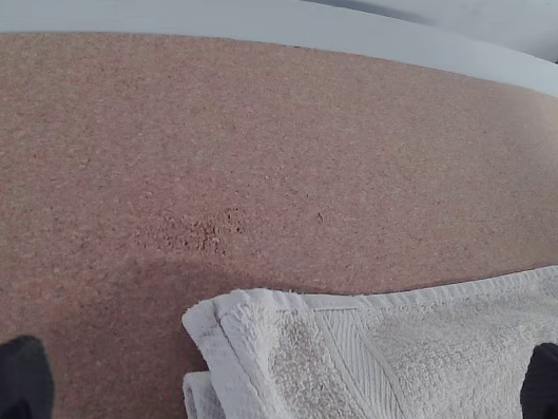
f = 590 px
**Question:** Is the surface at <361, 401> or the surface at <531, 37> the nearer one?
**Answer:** the surface at <361, 401>

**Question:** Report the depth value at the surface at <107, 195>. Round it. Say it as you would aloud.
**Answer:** twenty-three centimetres

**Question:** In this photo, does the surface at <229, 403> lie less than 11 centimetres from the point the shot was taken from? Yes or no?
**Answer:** no

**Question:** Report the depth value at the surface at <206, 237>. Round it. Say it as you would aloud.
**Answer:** twenty-four centimetres

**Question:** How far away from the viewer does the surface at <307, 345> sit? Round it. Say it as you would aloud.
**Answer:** twenty-four centimetres

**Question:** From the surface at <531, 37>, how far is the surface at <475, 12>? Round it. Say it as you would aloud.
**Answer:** eighteen centimetres

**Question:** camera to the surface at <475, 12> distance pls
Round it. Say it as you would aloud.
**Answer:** eighty-six centimetres

